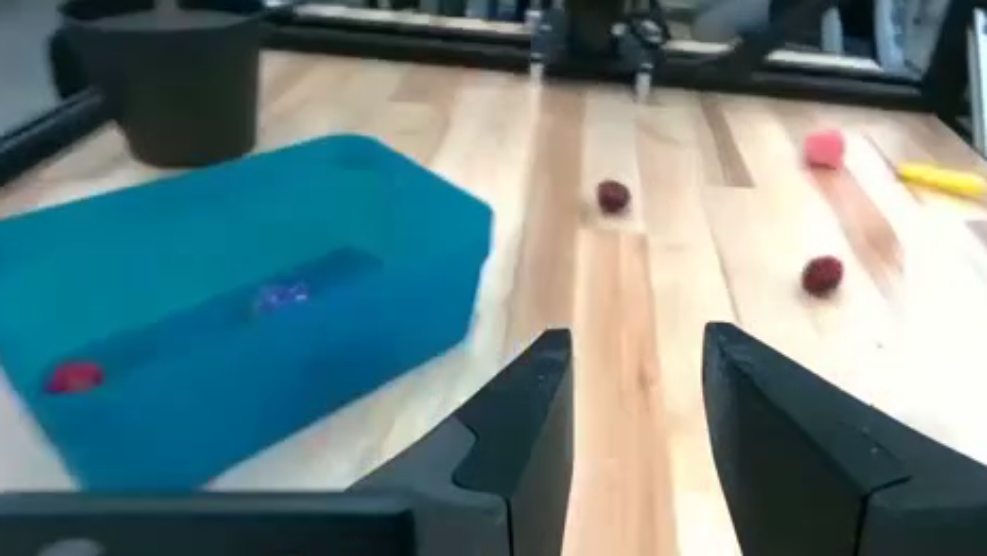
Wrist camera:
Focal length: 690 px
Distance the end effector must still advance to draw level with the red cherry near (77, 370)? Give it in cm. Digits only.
15.1
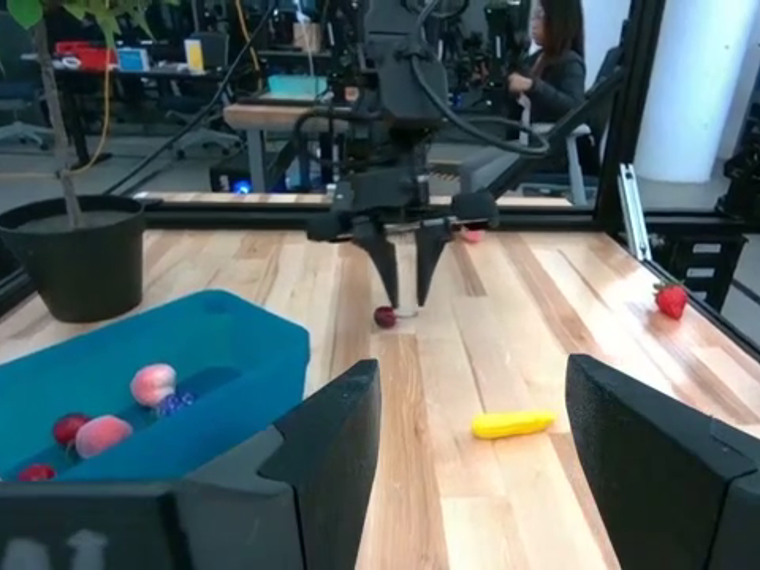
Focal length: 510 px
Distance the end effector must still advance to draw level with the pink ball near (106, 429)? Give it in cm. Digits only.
17.9
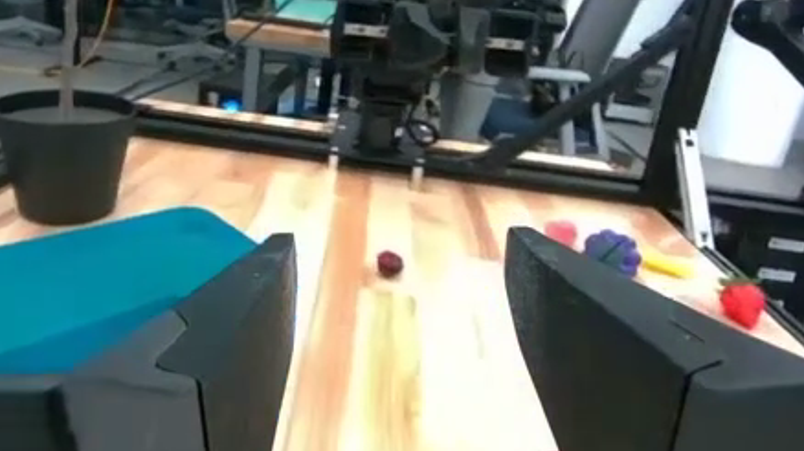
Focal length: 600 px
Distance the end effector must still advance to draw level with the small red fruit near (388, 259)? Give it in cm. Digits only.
36.2
